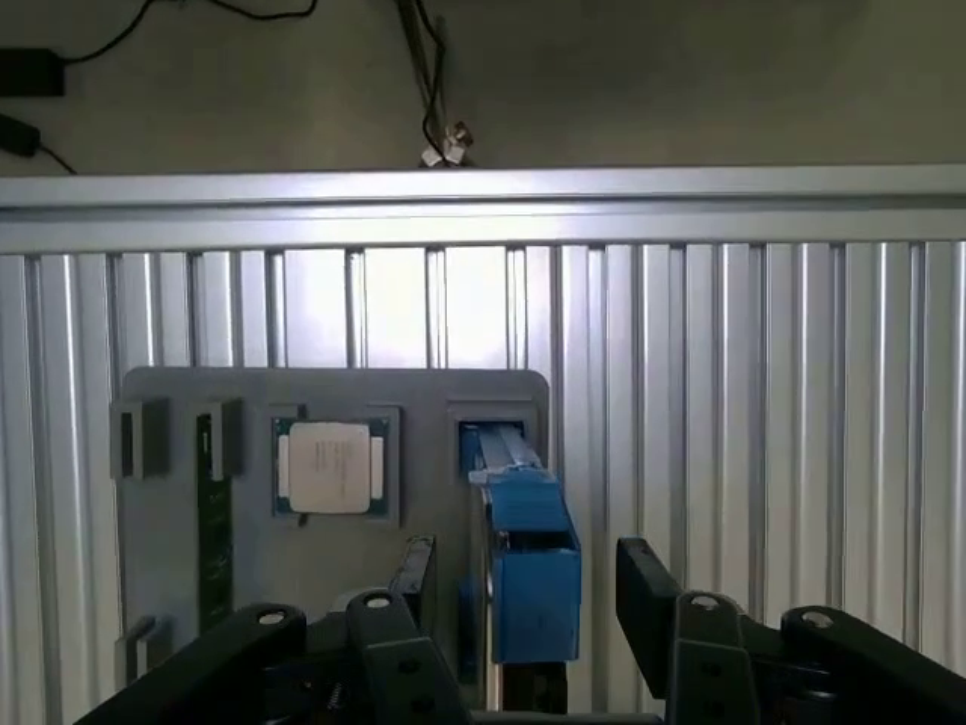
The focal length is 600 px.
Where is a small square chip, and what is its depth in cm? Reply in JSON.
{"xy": [332, 465], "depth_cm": 27.1}
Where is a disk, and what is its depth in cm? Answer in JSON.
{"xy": [529, 573], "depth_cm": 13.3}
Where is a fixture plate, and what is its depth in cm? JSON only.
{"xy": [165, 530], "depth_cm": 28.6}
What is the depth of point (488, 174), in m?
0.288
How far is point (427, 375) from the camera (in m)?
0.285
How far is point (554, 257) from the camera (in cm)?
29.2
